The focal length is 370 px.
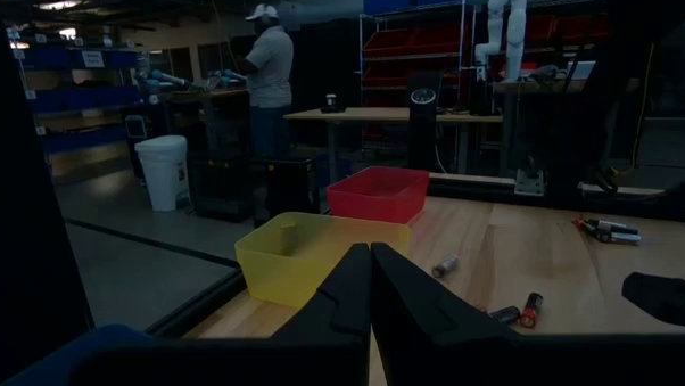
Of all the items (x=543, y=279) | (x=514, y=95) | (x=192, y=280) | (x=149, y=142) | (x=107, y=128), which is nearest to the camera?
(x=543, y=279)

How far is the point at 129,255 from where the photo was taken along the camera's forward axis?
2.36 m

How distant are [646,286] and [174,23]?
16.356ft

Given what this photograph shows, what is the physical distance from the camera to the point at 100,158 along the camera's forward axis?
4074mm

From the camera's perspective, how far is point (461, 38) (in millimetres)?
3437

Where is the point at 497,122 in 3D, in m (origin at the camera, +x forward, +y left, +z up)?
(2.529, -1.062, 0.482)

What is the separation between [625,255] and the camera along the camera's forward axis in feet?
1.63

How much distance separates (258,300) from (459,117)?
240.5 centimetres

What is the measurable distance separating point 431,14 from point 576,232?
3573 millimetres

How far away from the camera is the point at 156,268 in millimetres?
2195

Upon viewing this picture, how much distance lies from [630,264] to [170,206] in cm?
327.9

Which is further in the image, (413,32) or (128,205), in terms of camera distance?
(413,32)

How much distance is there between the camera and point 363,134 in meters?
3.84

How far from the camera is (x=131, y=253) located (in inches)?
94.38

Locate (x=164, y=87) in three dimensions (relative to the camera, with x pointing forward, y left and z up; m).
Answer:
(3.641, 1.778, 1.056)

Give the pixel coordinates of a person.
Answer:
(269, 71)

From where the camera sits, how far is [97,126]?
3.68 meters

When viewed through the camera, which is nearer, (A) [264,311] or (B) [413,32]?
(A) [264,311]
